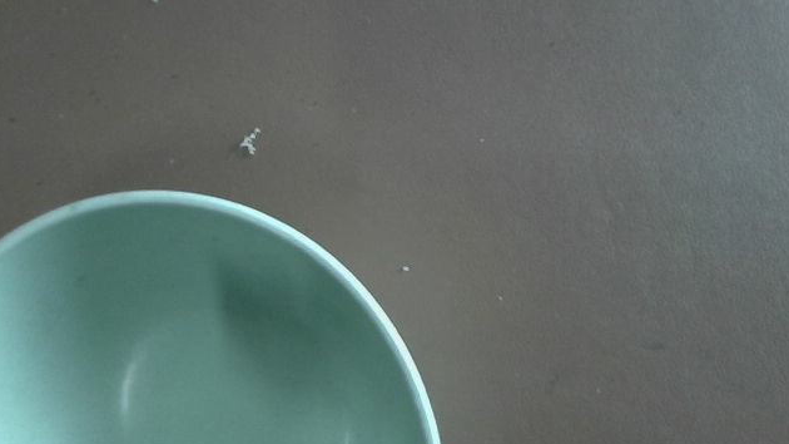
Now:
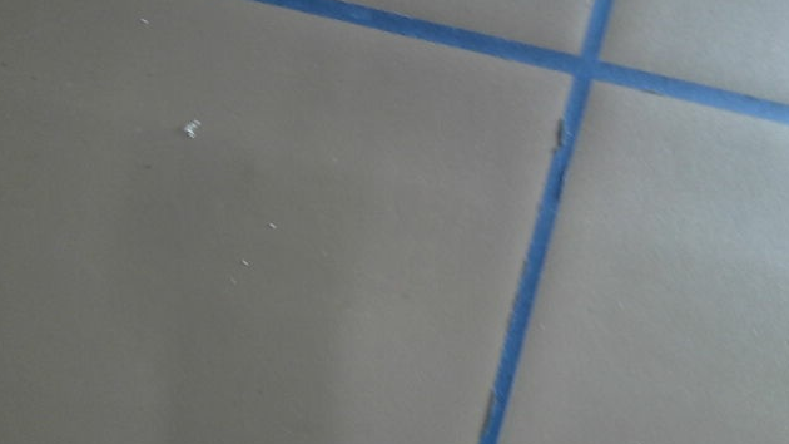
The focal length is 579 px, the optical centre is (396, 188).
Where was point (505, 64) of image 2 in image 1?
out of view
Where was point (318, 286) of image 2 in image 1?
[501, 355]
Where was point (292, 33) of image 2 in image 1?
out of view
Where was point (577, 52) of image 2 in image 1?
out of view
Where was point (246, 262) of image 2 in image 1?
hidden
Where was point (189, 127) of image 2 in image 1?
[247, 140]
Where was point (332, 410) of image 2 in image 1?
out of view
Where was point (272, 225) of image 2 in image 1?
[403, 267]
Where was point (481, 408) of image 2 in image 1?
out of view
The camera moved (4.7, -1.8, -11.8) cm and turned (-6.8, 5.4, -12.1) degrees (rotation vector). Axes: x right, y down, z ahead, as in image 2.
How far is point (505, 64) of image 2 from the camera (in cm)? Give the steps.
Same point in image 1: out of view, so can't triangulate
Depth by eye ~ 29.8 cm
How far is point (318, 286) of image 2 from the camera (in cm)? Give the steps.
Same point in image 1: (501, 355)
Lens distortion: small
With the camera's turn undone = (501, 355) rotated by (6.8, -5.4, 12.1) degrees = (415, 294)
Disparity in x = 415 - 318 = 97 px
Pixels from centre = 415 - 396 = 19 px
Depth = (focal length * move right - pixels from centre * move ahead) / disparity = (579 * 4.7 - 19 * (-11.8)) / 97 = (2721.3 - (-224.2)) / 97 = 2945.5 / 97 = 30.4 cm
